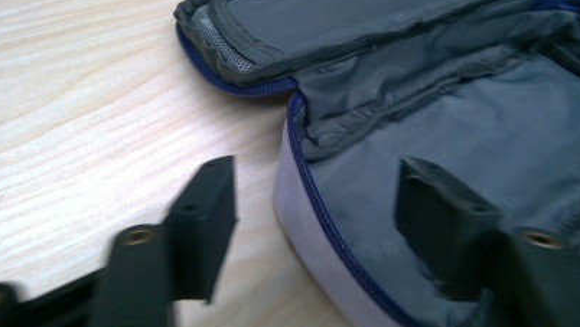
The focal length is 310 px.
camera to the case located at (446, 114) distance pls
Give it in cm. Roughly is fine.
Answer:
about 17 cm
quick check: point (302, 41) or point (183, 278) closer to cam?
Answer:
point (183, 278)
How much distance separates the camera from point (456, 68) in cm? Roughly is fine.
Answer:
about 18 cm
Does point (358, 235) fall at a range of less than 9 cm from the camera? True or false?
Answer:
false
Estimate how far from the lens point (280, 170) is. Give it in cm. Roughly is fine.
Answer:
about 13 cm
